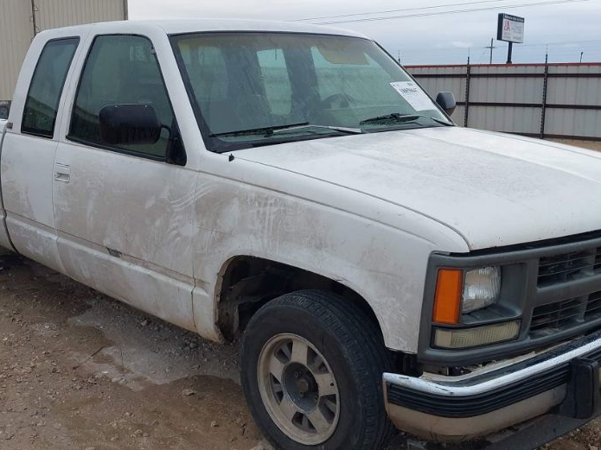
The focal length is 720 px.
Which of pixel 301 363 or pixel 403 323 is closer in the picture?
pixel 403 323

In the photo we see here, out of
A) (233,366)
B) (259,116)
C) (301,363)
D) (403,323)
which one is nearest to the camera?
(403,323)

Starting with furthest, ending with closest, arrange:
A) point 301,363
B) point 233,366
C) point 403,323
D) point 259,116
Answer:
point 233,366 → point 259,116 → point 301,363 → point 403,323

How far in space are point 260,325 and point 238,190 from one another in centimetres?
61

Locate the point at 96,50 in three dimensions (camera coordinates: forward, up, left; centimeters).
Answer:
(428, 104, 122)

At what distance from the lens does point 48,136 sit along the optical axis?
14.8 ft

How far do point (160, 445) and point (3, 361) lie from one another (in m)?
1.55

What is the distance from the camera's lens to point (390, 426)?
288 cm

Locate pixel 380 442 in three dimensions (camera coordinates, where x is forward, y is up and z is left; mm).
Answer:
(2912, -891, -328)

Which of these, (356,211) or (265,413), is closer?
(356,211)

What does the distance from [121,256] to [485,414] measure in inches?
86.9

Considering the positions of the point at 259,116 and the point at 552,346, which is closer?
the point at 552,346

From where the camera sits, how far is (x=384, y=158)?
3301 millimetres

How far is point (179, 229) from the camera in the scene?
11.6 feet

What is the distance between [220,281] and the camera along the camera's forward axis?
3382 mm

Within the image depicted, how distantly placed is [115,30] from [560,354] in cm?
300

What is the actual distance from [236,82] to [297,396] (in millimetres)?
1628

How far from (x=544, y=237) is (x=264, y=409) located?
1.51 metres

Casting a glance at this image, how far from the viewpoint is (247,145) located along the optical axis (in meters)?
3.44

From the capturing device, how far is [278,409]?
330 cm

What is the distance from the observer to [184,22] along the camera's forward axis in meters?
3.97

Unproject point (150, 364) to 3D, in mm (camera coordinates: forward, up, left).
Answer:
(4402, -866, 930)

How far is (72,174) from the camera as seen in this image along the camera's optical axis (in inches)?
165
